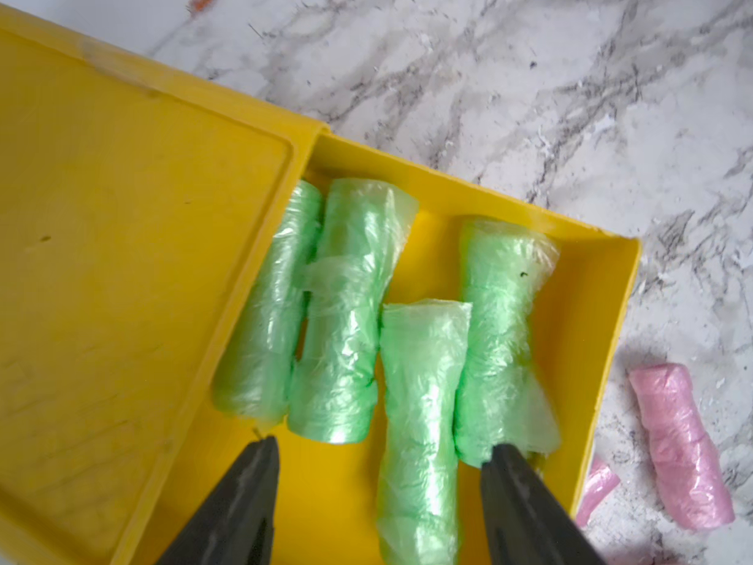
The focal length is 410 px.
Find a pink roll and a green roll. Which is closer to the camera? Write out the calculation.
Pink roll: pixel (690, 485), depth ≈ 28.7 cm
Green roll: pixel (371, 211), depth ≈ 18.1 cm
Compare the depths: 18.1 < 28.7
Closer: green roll
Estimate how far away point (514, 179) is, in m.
0.373
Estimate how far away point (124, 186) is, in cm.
16.6
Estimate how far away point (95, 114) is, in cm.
17.4
